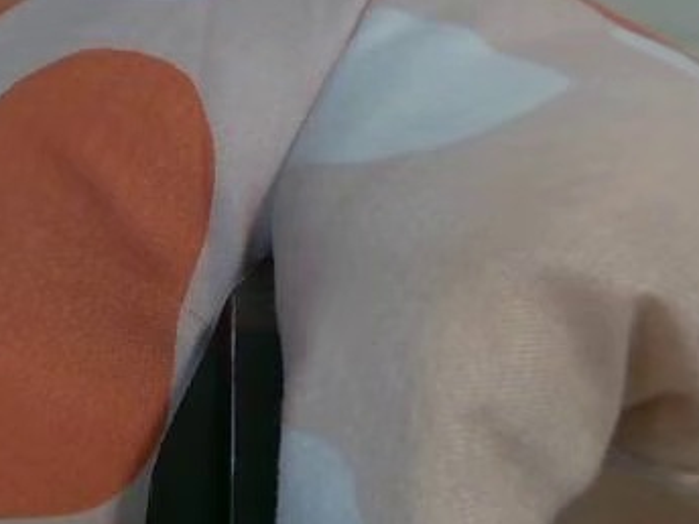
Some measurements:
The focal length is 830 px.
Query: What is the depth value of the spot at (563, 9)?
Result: about 12.0 centimeters
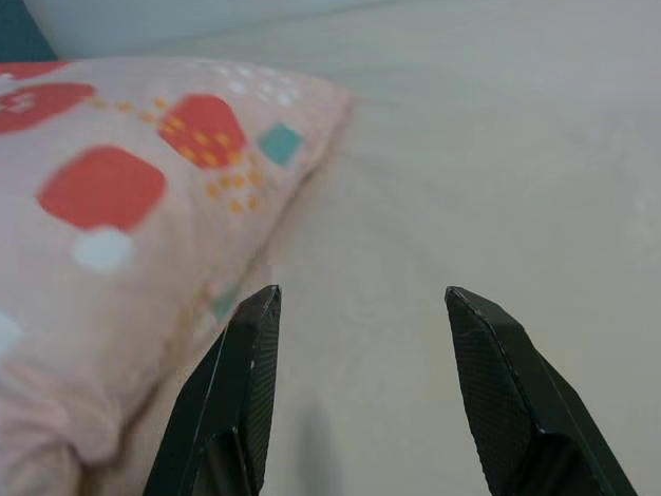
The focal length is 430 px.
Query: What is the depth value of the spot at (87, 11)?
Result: about 79.6 centimeters
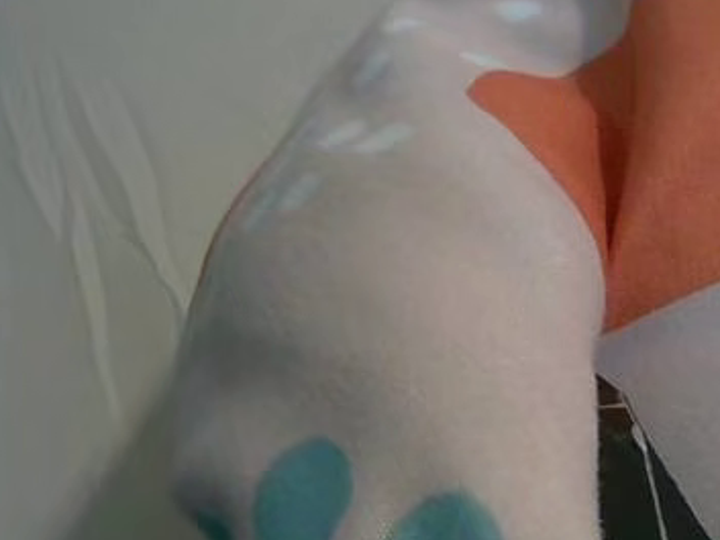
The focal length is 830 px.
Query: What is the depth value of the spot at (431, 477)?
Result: about 6.5 centimeters
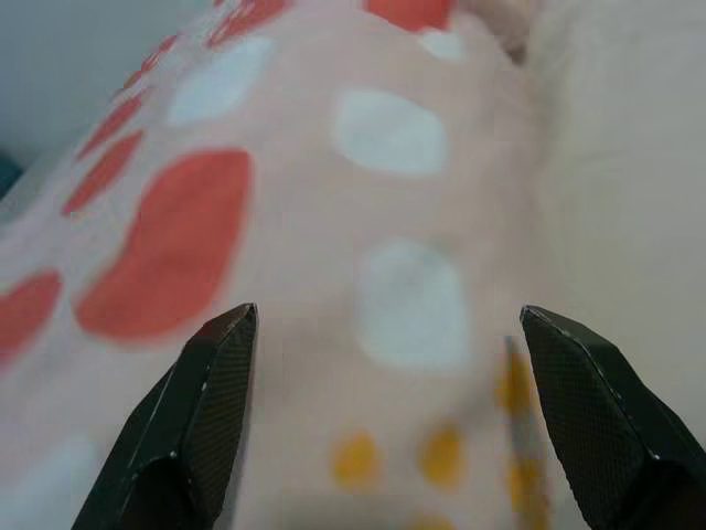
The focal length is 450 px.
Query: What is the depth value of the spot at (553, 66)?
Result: about 38.2 centimeters
